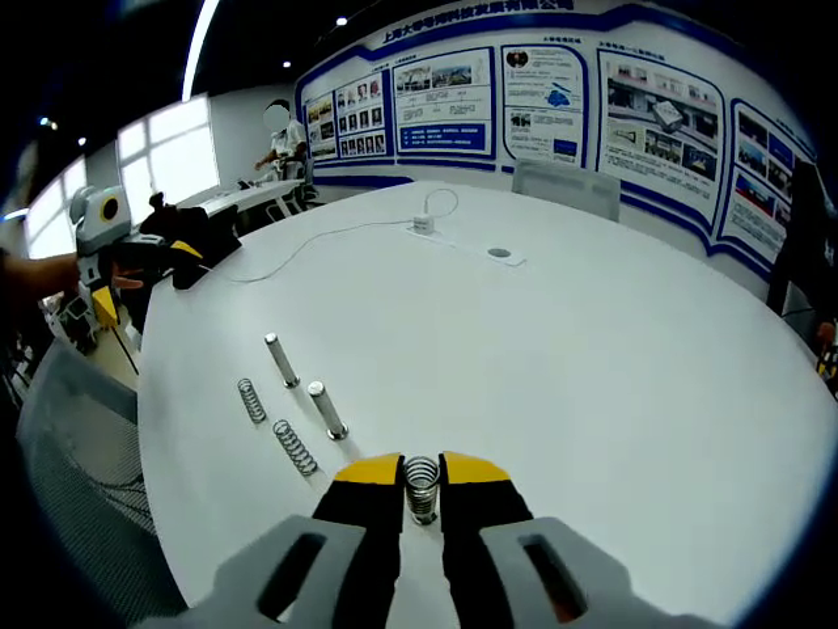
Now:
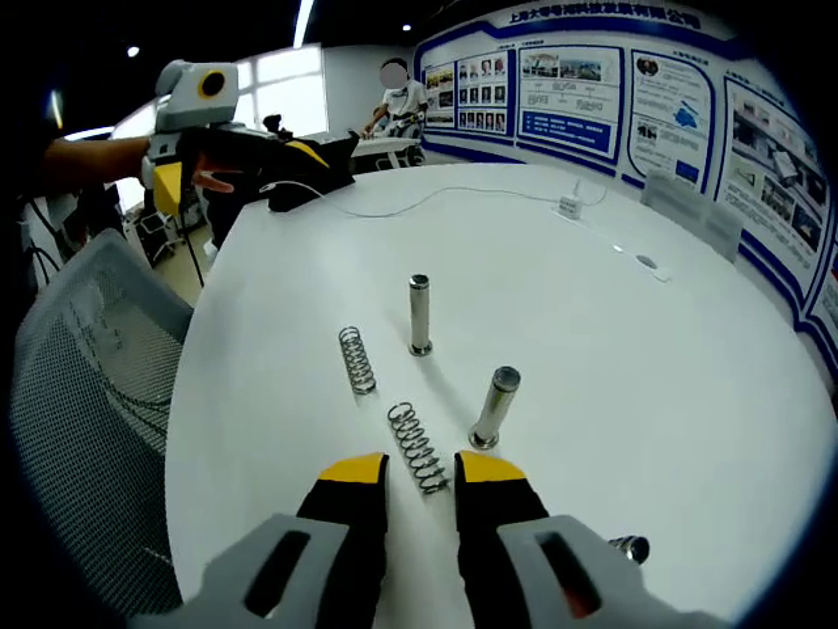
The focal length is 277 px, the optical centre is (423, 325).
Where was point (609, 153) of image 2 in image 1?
[486, 150]
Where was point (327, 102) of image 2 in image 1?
[216, 154]
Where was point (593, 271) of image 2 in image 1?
[437, 281]
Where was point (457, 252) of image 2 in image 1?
[319, 298]
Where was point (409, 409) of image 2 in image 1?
[288, 425]
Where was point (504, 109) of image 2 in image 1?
[382, 130]
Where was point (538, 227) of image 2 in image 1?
[392, 253]
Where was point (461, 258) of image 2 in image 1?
[321, 303]
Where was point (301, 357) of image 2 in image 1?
[218, 408]
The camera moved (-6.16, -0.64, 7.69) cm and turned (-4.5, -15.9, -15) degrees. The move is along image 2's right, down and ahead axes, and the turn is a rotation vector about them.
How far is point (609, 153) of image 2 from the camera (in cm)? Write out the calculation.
In image 1: (486, 150)
Lens distortion: too large to triangulate
Depth by eye ≈ 148.5 cm
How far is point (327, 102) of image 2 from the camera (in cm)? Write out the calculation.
In image 1: (216, 154)
Lens distortion: too large to triangulate
Depth by eye ≈ 305.3 cm
